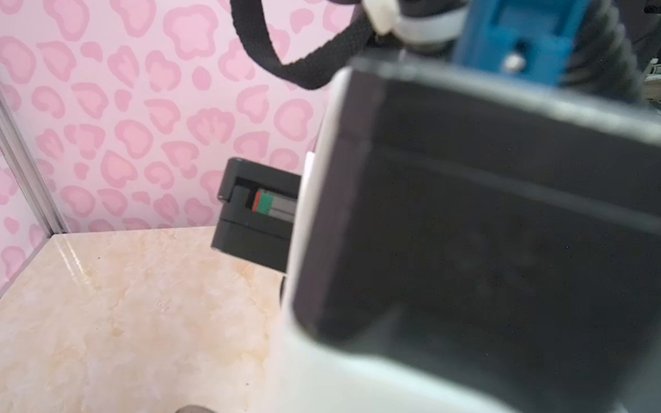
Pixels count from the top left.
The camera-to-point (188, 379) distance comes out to 44.4 centimeters.
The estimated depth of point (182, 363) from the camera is 46.2 centimeters.
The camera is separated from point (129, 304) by 54.1 centimeters.
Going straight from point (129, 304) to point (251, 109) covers 36.8 centimeters.
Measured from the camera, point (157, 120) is 66.1 centimeters away.
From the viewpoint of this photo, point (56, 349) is 47.5 centimeters away.
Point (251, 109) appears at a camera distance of 67.1 centimeters.
